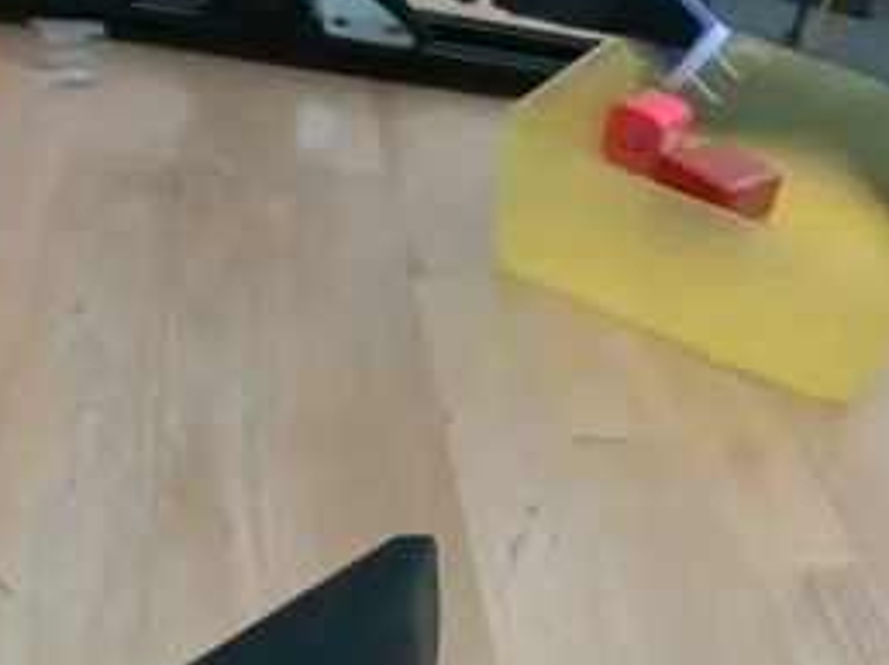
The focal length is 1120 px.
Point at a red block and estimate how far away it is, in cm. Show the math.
Position in the image: (735, 177)
Endpoints: (668, 155), (778, 195)
Span in pixels = √((778 - 668)² + (195 - 155)²) = 117 px
Real span ≈ 6.3 cm
Distance = focal length · real span / span in pixels = 1120 · 6.3 / 117 = 60.3 cm
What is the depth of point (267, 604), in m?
0.31
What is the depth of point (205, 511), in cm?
32.6
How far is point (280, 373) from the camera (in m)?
0.39
